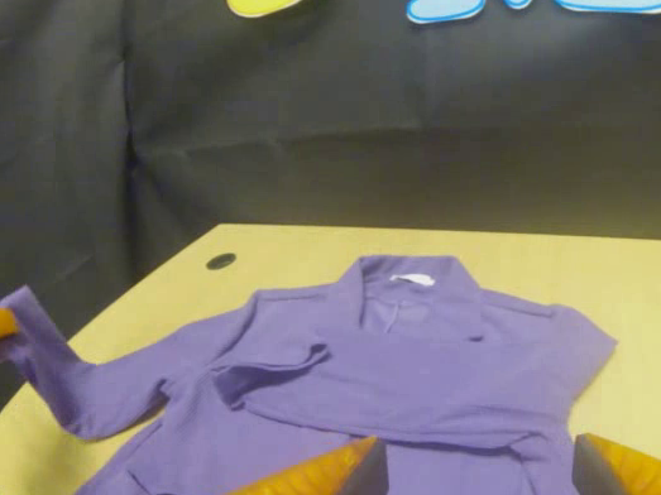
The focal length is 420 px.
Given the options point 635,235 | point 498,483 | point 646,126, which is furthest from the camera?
point 635,235

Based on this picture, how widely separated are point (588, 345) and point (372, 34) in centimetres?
54.1

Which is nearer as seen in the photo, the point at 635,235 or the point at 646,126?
the point at 646,126

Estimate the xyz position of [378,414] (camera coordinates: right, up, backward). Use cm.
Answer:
(3.0, -15.0, -29.8)

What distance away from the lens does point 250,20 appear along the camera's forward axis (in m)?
0.631

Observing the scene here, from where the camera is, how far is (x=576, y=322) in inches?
12.22

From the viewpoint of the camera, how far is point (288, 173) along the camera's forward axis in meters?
0.709

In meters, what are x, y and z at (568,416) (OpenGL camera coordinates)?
(0.150, -0.132, -0.216)

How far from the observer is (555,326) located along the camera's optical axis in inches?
12.58

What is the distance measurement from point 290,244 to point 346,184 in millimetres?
143

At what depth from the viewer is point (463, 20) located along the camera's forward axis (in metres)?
0.440

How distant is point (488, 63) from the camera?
0.447m

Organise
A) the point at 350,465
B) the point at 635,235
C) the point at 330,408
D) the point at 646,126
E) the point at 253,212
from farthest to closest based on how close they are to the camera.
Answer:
the point at 253,212 → the point at 635,235 → the point at 646,126 → the point at 330,408 → the point at 350,465

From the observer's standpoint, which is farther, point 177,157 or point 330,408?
point 177,157

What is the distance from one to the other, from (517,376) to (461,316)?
13.5cm

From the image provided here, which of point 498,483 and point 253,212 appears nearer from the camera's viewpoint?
point 498,483

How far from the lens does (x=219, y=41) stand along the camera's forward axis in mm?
684

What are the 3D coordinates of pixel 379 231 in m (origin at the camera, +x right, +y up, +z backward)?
(0.079, 0.029, -0.649)

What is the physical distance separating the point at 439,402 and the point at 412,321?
0.143m

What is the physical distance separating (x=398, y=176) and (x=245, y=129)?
323 millimetres

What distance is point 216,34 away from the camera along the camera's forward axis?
0.682m

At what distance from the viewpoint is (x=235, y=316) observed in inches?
19.72

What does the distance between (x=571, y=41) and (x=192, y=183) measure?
77.5 centimetres
